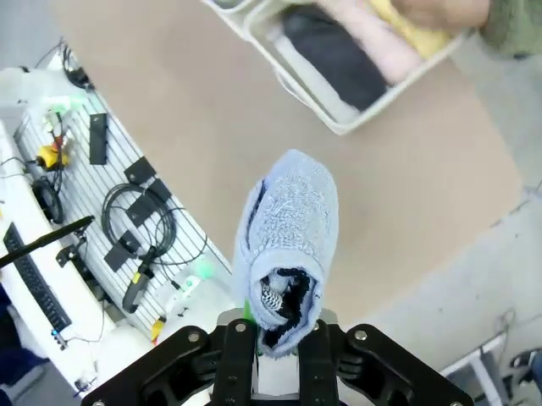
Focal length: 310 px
distance camera to the spot at pixel column 234, row 342 = 0.09 metres
line length the spot at pixel column 487, row 348 to the spot at pixel column 234, row 342 = 2.16 metres
the spot at pixel column 464, row 259 depth from viewpoint = 1.41 metres
the spot at pixel column 181, row 176 distance to camera = 0.60 metres
depth reading for the spot at pixel column 277, row 65 = 0.40 metres
sensor-to-spot at pixel column 481, row 244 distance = 1.37 metres
straight-line distance the spot at pixel column 277, row 65 to the spot at pixel column 181, row 176 = 0.31 metres
